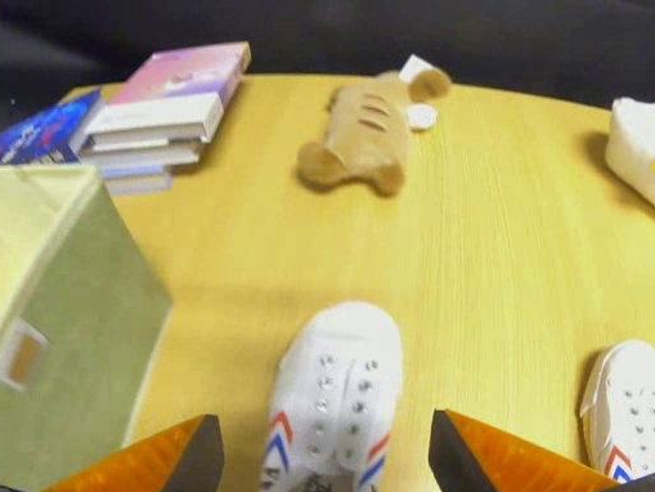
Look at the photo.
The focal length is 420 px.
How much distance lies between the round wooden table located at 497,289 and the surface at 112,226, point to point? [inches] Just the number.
12.6
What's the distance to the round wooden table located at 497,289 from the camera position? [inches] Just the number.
14.0
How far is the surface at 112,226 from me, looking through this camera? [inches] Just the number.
10.6
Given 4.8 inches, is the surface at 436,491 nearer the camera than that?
no
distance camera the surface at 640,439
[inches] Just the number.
7.8
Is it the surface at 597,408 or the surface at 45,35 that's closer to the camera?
surface at 597,408
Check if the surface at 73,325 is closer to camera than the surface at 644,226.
yes
